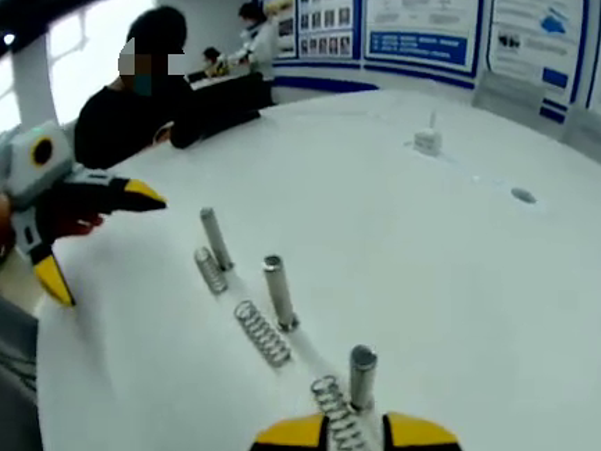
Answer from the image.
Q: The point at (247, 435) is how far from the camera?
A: Close to 13.2 centimetres.
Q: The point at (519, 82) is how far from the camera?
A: Close to 125.2 centimetres.
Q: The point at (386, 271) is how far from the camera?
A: Close to 22.5 centimetres.
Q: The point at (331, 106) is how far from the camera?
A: Close to 75.5 centimetres.
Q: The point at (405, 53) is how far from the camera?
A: Close to 210.4 centimetres.
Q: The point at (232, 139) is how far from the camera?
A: Close to 57.6 centimetres.
